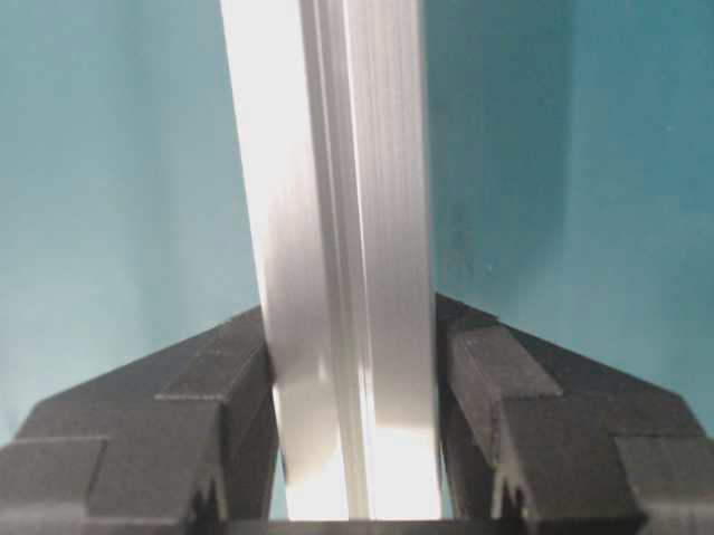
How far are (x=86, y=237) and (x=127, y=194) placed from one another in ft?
0.085

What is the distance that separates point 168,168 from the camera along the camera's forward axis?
28.3cm

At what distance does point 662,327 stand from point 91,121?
24.0 cm

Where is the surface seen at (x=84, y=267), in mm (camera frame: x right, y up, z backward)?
(-112, 0, -299)

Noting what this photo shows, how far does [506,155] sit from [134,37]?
0.143 m

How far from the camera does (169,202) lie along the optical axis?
0.289 metres

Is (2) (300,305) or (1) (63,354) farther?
(1) (63,354)

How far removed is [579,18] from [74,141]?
19.1 centimetres

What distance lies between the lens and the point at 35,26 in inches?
10.36

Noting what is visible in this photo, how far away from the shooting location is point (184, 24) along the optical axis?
0.262 metres

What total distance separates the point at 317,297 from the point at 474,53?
0.169 metres

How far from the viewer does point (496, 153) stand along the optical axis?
0.897 ft

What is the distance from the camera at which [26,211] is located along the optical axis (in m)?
0.289

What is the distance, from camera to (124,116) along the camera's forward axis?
276mm

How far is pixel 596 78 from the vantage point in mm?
263

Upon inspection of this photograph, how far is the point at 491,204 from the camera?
11.14 inches

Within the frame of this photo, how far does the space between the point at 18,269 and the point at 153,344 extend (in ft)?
0.204

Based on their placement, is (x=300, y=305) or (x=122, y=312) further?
(x=122, y=312)

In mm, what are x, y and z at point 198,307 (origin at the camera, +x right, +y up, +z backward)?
(-66, -17, -304)

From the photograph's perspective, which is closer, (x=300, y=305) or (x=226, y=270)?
(x=300, y=305)

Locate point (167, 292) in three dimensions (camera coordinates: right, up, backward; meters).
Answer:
(-0.079, -0.010, -0.302)
